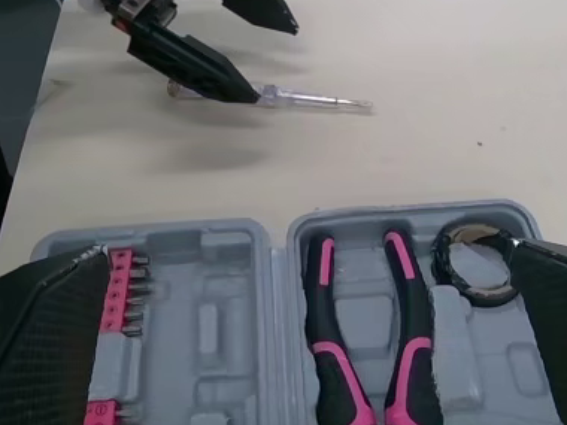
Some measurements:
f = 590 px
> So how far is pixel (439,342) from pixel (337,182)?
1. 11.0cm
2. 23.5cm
1.
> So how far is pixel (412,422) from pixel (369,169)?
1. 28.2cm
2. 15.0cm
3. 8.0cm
2.
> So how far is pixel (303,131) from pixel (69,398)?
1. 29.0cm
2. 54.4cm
1.
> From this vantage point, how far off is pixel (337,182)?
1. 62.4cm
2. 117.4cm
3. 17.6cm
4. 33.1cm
4.
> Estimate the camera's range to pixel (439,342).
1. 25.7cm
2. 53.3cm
1.
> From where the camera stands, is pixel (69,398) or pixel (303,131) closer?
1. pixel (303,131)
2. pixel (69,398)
2.
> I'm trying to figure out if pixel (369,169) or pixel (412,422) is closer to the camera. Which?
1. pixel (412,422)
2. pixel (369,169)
1.
